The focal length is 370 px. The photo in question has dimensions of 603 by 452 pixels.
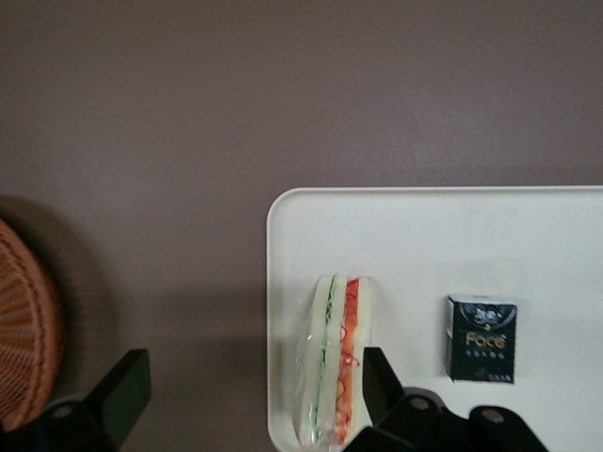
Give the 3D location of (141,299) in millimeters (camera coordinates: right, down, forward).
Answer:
(-170, 72, 381)

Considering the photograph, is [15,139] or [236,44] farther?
[15,139]

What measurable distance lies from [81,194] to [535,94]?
0.46 meters

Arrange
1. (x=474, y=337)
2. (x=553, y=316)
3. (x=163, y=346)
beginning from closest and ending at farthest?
(x=474, y=337) → (x=553, y=316) → (x=163, y=346)

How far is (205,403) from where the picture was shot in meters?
0.38

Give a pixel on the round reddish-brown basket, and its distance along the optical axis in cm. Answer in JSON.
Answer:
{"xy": [26, 339], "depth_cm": 38.2}

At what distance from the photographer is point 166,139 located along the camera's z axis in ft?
1.22

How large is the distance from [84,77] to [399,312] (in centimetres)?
40.1

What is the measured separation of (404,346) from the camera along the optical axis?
1.153 ft

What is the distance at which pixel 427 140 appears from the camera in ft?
1.12

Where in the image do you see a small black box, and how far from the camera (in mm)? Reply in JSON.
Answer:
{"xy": [481, 339], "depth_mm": 314}

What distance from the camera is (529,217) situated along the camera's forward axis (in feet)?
1.10

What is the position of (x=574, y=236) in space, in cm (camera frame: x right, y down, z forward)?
(24.6, 0.6, 33.1)

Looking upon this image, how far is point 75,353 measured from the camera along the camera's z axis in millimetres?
391

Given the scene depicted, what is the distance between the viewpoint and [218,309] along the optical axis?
14.67 inches

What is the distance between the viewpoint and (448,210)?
1.123 feet

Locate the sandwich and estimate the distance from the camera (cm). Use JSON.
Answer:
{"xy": [335, 363], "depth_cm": 31.0}

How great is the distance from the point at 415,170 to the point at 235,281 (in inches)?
8.16

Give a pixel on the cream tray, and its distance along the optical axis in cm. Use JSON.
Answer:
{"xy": [424, 245], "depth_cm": 34.6}

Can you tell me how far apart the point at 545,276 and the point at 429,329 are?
0.12 meters

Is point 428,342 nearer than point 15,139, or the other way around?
point 428,342
